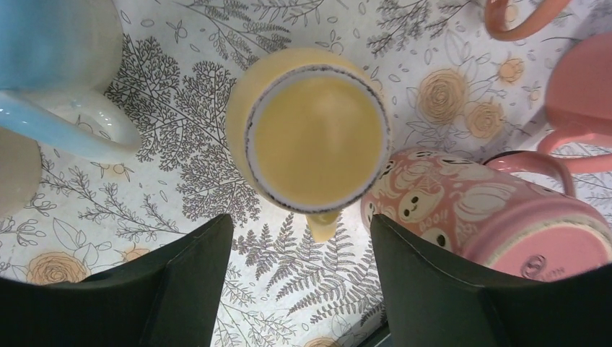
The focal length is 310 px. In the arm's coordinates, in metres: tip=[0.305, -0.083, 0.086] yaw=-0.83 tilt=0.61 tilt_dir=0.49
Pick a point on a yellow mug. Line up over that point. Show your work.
Yellow mug: pixel (316, 137)
Where the gripper would land: (286, 173)
Offset right in the picture ≈ 0.002 m
Offset up in the picture ≈ 0.042 m
Picture right, in the arm's axes = (cos(yaw), sin(yaw)) = (cos(-0.83), sin(-0.83)) = (0.675, -0.738)
Picture up, in the arm's axes = (-sin(yaw), cos(yaw)) = (0.738, 0.675)
Move = offset right * picture right + offset up * picture up = 0.002 * (0.675, -0.738) + 0.042 * (0.738, 0.675) = (0.032, 0.027) m
New position = tip + move = (0.305, -0.083) + (0.032, 0.027) = (0.337, -0.056) m
Distance to move = sqrt(0.032^2 + 0.027^2) = 0.042 m
Lined up to begin with (within 0.02 m)? 0.042 >= 0.02, so no
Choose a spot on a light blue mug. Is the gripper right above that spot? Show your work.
Light blue mug: pixel (50, 43)
Where the gripper would land: (286, 173)
Offset right in the picture ≈ -0.101 m
Offset up in the picture ≈ 0.076 m
Picture right, in the arm's axes = (cos(yaw), sin(yaw)) = (cos(-0.83), sin(-0.83)) = (0.675, -0.738)
Picture up, in the arm's axes = (-sin(yaw), cos(yaw)) = (0.738, 0.675)
Move = offset right * picture right + offset up * picture up = -0.101 * (0.675, -0.738) + 0.076 * (0.738, 0.675) = (-0.012, 0.126) m
New position = tip + move = (0.305, -0.083) + (-0.012, 0.126) = (0.293, 0.043) m
Distance to move = sqrt((-0.012)^2 + 0.126^2) = 0.127 m
Lined up (within 0.02 m)? 0.127 >= 0.02, so no
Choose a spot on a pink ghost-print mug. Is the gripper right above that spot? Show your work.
Pink ghost-print mug: pixel (476, 210)
Where the gripper would land: (286, 173)
Offset right in the picture ≈ 0.074 m
Offset up in the picture ≈ 0.008 m (as if seen from straight overhead; perspective puts the point's pixel below the landing spot)
Picture right, in the arm's axes = (cos(yaw), sin(yaw)) = (cos(-0.83), sin(-0.83)) = (0.675, -0.738)
Picture up, in the arm's axes = (-sin(yaw), cos(yaw)) = (0.738, 0.675)
Move = offset right * picture right + offset up * picture up = 0.074 * (0.675, -0.738) + 0.008 * (0.738, 0.675) = (0.056, -0.049) m
New position = tip + move = (0.305, -0.083) + (0.056, -0.049) = (0.361, -0.132) m
Distance to move = sqrt(0.056^2 + (-0.049)^2) = 0.074 m
Lined up (within 0.02 m)? 0.074 >= 0.02, so no
